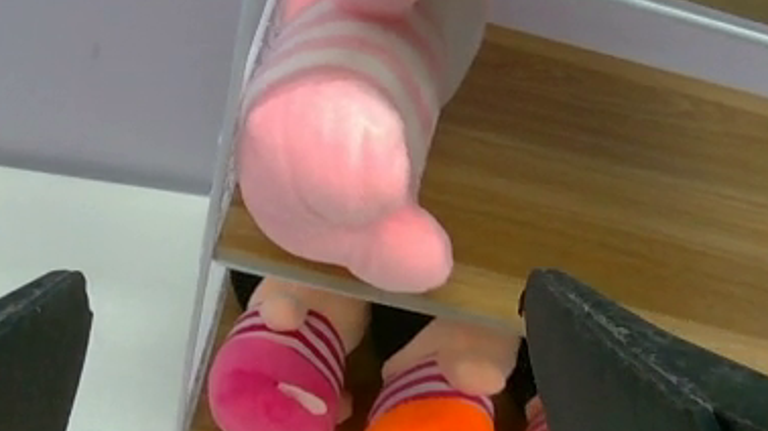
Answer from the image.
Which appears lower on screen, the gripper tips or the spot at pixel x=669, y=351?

the spot at pixel x=669, y=351

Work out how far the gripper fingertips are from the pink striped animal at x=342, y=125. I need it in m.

0.094

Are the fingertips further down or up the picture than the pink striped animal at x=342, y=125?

down

